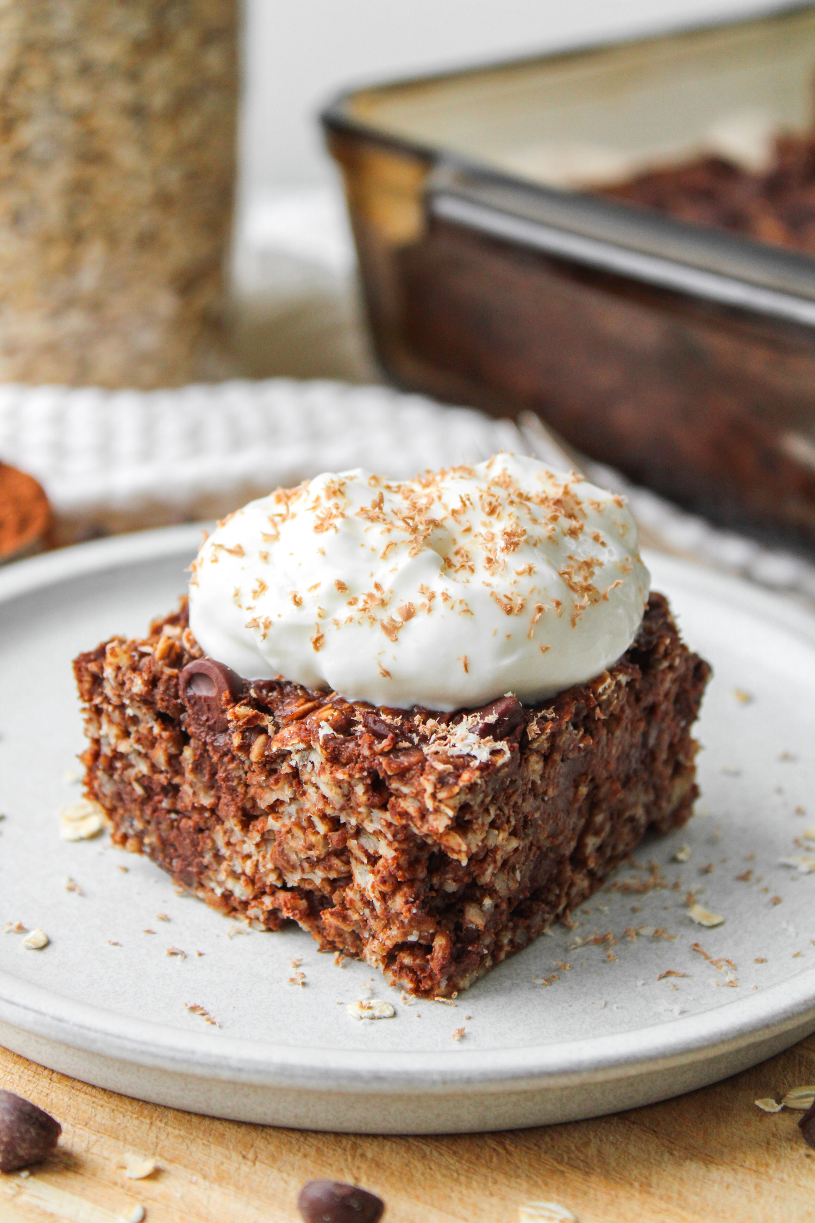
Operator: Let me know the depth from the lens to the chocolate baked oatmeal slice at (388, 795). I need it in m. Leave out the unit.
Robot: 0.270
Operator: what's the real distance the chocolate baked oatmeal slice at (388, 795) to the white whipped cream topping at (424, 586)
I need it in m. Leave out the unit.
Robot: 0.029
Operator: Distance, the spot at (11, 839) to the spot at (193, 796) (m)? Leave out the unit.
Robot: 0.031
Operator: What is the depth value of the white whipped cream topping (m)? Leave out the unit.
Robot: 0.279
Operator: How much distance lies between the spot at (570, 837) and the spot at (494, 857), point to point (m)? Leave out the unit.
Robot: 0.020
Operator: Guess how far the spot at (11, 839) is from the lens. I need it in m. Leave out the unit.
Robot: 0.303
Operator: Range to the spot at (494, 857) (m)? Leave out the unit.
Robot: 0.274
